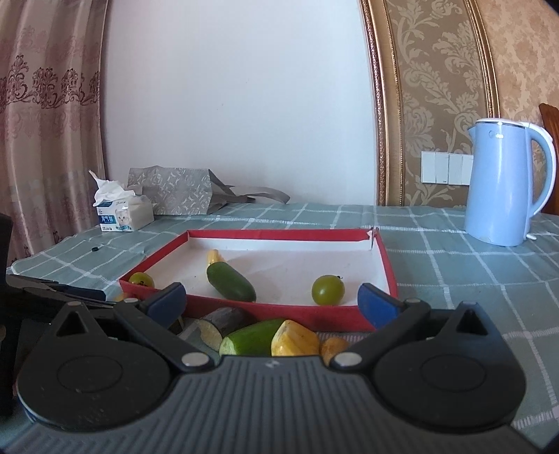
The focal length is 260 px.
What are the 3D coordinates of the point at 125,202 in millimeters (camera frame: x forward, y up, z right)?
(565, 47, -353)

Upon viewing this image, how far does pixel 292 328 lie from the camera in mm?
192

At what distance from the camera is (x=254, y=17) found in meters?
0.739

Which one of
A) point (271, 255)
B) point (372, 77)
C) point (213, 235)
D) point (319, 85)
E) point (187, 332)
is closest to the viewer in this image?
point (187, 332)

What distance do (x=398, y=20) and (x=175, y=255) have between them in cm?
85.1

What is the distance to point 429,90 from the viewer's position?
57.2 cm

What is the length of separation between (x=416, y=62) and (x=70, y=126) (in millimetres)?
1389

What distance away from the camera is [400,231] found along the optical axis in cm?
46.9

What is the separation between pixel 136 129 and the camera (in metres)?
1.042

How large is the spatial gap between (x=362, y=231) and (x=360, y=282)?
0.105 metres

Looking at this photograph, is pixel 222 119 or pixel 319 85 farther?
pixel 222 119

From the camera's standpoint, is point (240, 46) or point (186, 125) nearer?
point (240, 46)

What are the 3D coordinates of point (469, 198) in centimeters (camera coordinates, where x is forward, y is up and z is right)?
(42.5, 4.6, 41.0)

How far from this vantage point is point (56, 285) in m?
0.207

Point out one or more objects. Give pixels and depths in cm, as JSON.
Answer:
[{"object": "dark-skinned chunk", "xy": [224, 323], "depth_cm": 21.5}]

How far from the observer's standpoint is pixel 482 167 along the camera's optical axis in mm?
368

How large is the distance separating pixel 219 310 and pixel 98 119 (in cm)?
132.7

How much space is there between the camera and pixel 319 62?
0.731 m
